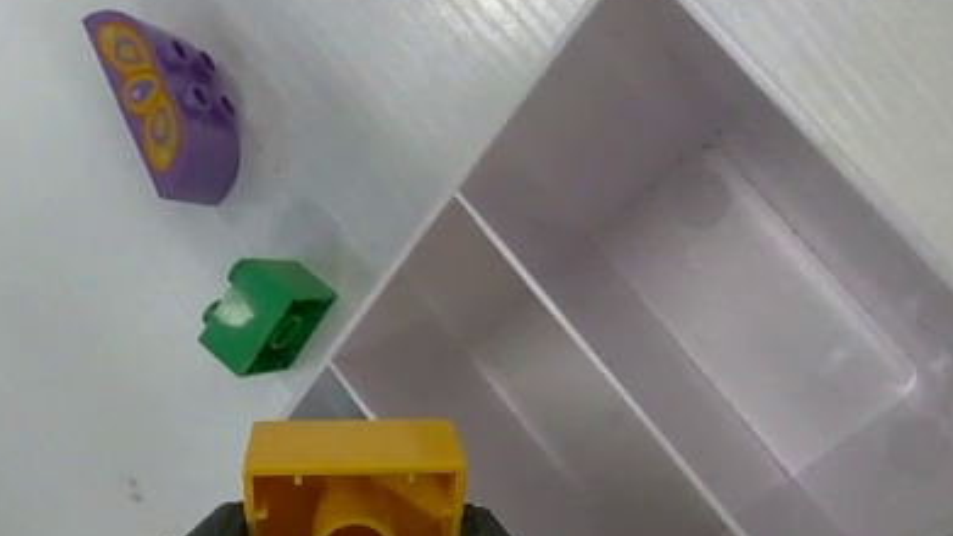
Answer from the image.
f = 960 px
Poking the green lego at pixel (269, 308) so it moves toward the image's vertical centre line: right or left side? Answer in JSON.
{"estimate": "left"}

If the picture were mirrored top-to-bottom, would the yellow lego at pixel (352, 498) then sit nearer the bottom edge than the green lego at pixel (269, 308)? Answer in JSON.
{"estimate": "no"}

